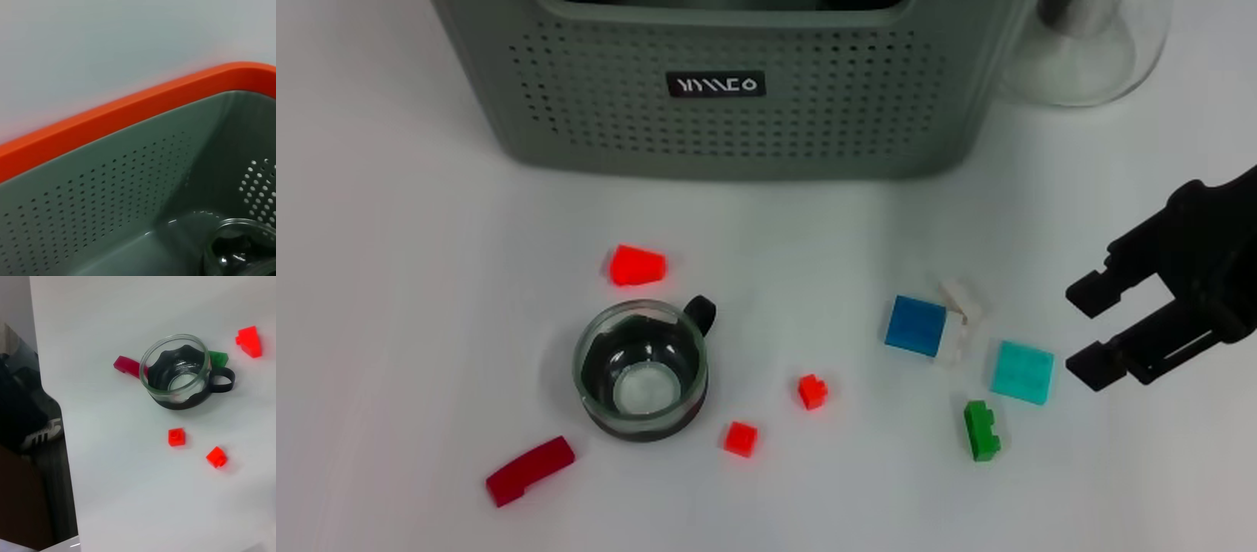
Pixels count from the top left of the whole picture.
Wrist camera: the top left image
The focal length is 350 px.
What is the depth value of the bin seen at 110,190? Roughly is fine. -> 301 mm
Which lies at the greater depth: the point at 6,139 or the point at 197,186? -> The point at 197,186
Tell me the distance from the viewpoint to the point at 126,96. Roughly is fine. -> 259 mm
